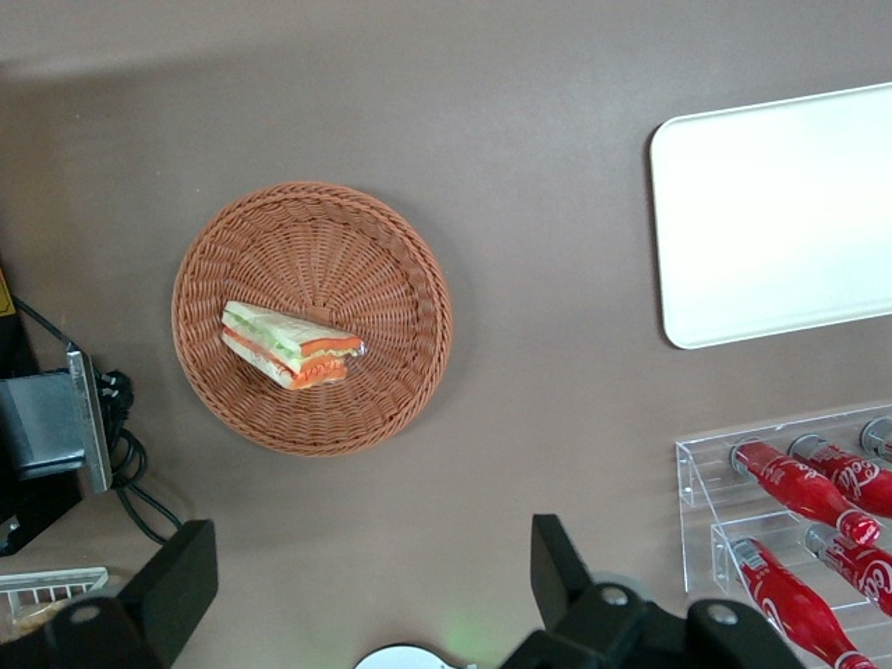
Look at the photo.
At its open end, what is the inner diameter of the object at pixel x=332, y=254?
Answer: 28 cm.
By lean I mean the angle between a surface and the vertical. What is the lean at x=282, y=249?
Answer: 81 degrees.
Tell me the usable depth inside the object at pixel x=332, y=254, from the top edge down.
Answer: 5 cm.
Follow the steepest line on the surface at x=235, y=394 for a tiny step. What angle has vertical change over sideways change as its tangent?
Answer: 50 degrees.
